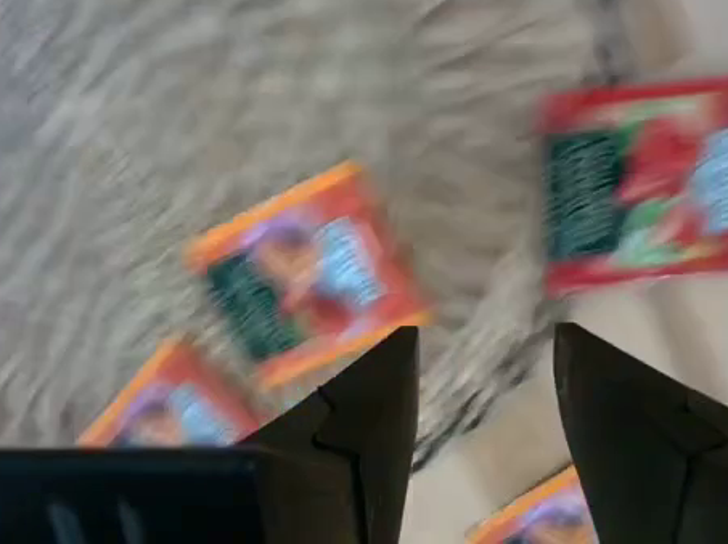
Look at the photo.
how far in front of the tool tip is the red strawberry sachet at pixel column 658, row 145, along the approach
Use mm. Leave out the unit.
71
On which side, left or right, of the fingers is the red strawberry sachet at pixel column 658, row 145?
right
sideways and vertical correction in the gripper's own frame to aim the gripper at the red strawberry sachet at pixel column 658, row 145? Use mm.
right: 58, up: 33
